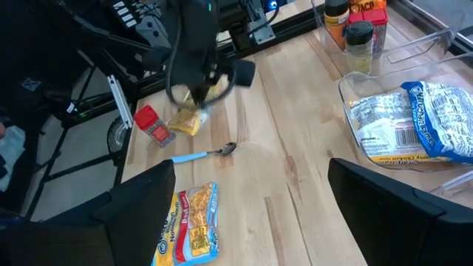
<question>Could you tell me the side and height adjustment to line the gripper up with the snack bag at (x=188, y=244)? (Unit: millimeters) Format: JSON Positive means right and down.</question>
<answer>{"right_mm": -82, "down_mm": 234}</answer>
<question>My fingers vs the spoon: how far apart, left to right? (Unit: millimeters) Format: JSON Count right as positive.</question>
<answer>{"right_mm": -129}</answer>
<question>What's the approach-axis offset to the snack bag at (x=188, y=244) from the fingertips? (Unit: millimeters) Format: JSON</question>
<answer>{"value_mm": 185}</answer>
<question>gripper pushed 700 millimeters where it points... still short of the spoon? Format: JSON</question>
<answer>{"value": false}</answer>
